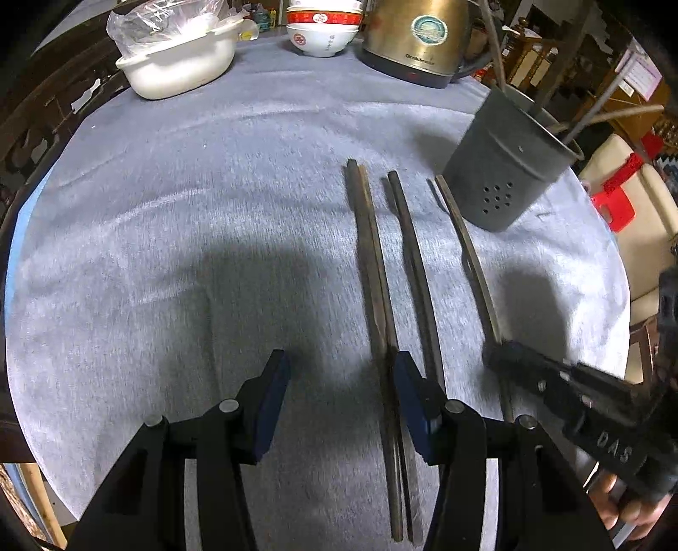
Taking 8cm as the threshold, is pixel x=459, y=349 beyond it from the camera? Yes or no? yes
Need depth of pixel x=340, y=452 from the camera. 11.2cm
Pixel x=424, y=171 is less than 40cm from camera, true? Yes or no? yes
